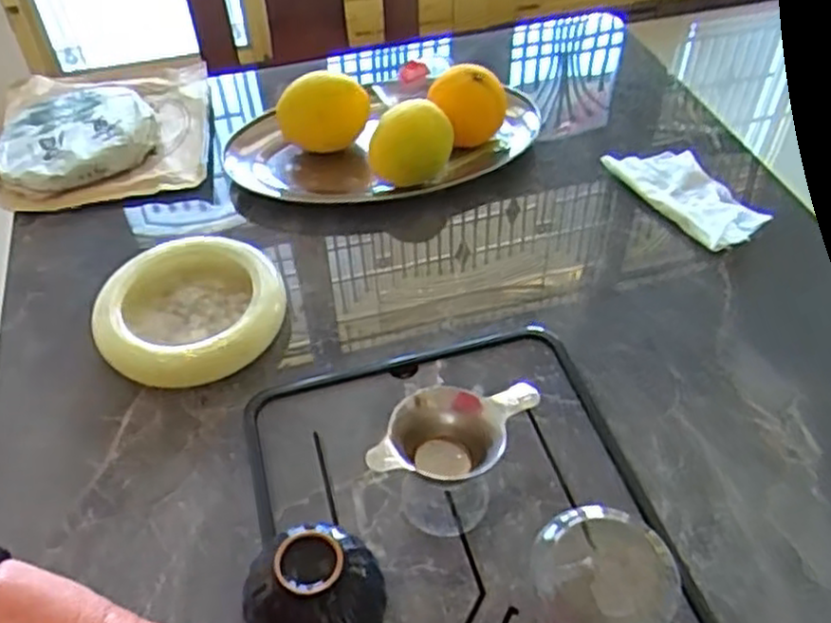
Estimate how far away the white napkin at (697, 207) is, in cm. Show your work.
Edges: (606, 155), (725, 249)
True span ~ 14.8 cm
Apparent span = sqrt((725 - 606)**2 + (249 - 155)**2) = 152 px
Focal length ~ 750 px
Depth = focal length * true span / apparent span = 750 * 14.8 / 152 = 73.0 cm
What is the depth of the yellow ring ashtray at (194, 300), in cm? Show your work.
Edges: (90, 313), (286, 313)
True span ~ 16.5 cm
Apparent span = 286 - 90 = 196 px
Depth = focal length * true span / apparent span = 750 * 16.5 / 196 = 63.1 cm
